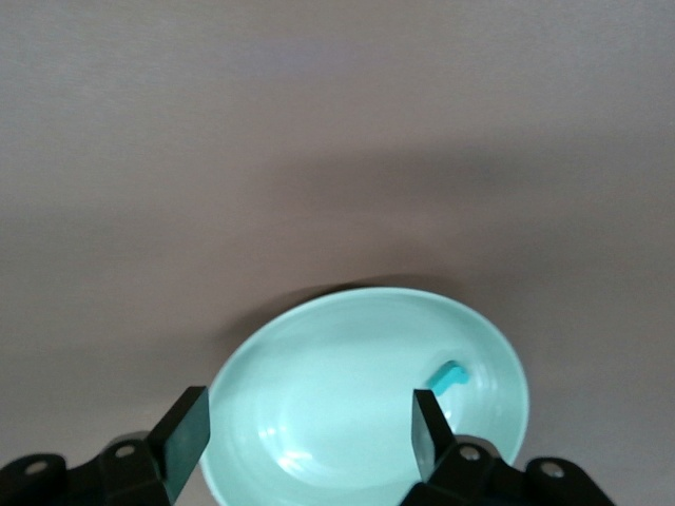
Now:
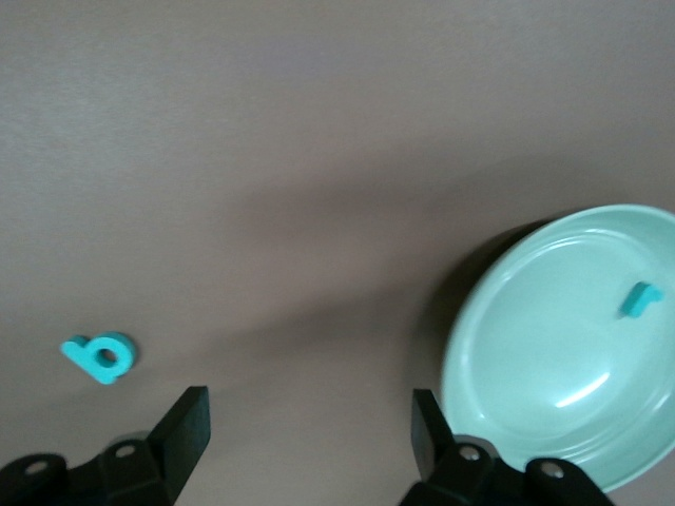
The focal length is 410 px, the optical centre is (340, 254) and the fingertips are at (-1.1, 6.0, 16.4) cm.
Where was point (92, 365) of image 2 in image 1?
out of view
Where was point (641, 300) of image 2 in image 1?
[445, 379]
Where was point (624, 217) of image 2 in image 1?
[440, 306]
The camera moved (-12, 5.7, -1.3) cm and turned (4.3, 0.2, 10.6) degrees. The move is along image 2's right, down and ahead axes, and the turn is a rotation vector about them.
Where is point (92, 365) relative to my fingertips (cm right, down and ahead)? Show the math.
Match in image 1: out of view, so can't triangulate
Depth by eye ~ 21.2 cm
Right of the camera ~ -13.0 cm
Down from the camera ~ 5.8 cm
From the fingertips = (right, down, depth) - fingertips = (-13.0, 5.8, 21.2) - (-1.1, 6.0, 16.4) = (-11.9, -0.2, 4.8) cm
Between the fingers? no
